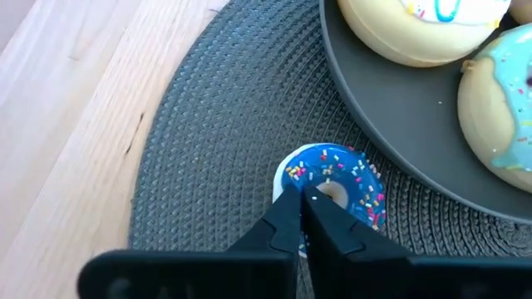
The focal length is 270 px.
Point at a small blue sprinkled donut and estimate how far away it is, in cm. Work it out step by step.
Pixel: (333, 184)
Endpoints: (279, 165), (384, 194)
Apparent size = sqrt((384 - 279)^2 + (194 - 165)^2) = 109 px
Actual size ≈ 4.5 cm
Distance from the camera = focal length * actual size / apparent size = 270 * 4.5 / 109 = 11.1 cm
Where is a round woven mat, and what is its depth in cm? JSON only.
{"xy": [215, 142], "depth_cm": 12.4}
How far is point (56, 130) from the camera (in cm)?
11.9
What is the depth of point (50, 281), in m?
0.107
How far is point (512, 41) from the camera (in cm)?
11.8
